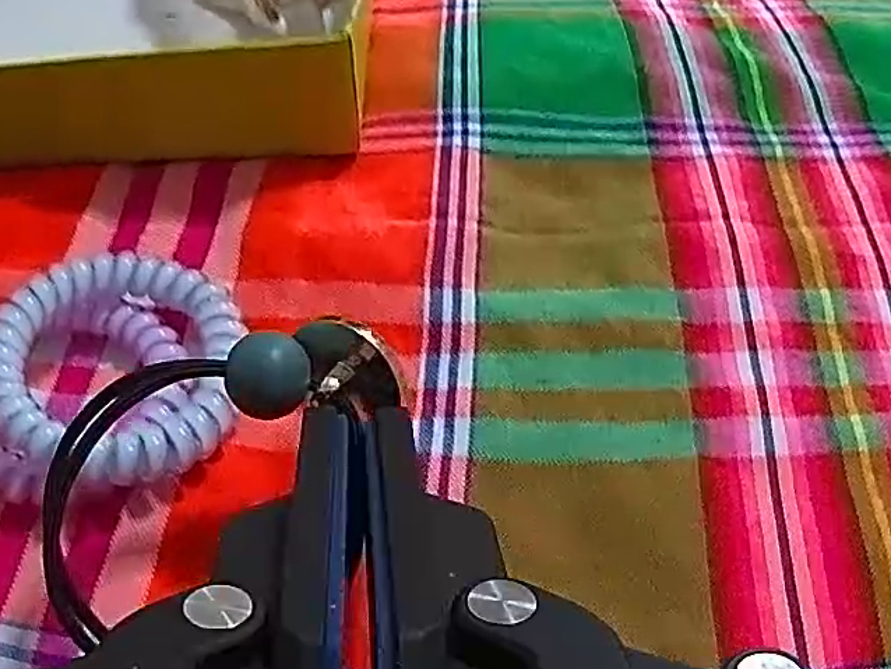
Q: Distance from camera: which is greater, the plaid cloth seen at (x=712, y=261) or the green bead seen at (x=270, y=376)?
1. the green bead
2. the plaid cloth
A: 2
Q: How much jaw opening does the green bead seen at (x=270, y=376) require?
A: 0.013 metres.
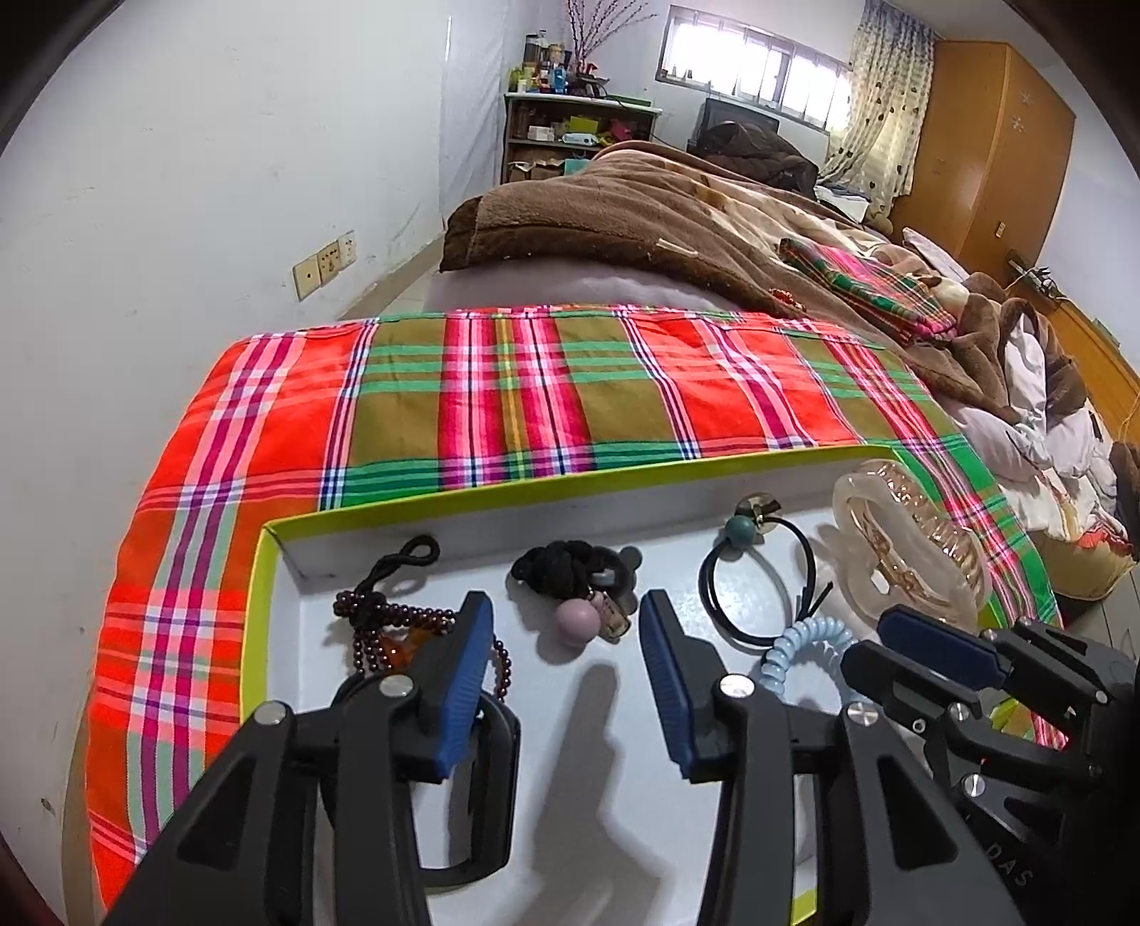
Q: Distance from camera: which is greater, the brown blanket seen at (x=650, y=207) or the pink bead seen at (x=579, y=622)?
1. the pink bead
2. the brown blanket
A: 2
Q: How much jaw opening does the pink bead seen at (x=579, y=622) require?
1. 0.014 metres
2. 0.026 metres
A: 1
